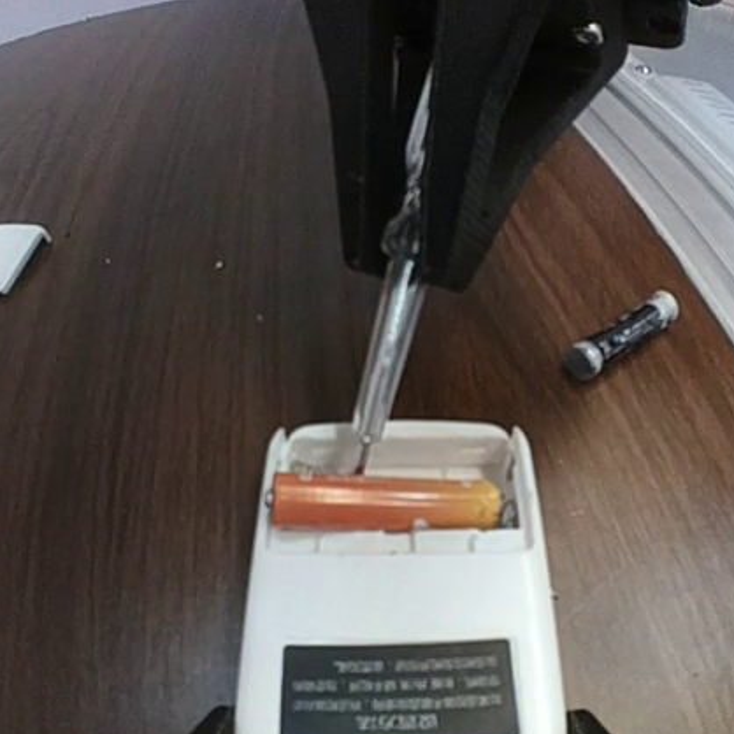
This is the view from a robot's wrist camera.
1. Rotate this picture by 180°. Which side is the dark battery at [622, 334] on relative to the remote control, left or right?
left
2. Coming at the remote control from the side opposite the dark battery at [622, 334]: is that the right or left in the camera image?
left
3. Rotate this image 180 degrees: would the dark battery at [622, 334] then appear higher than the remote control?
no
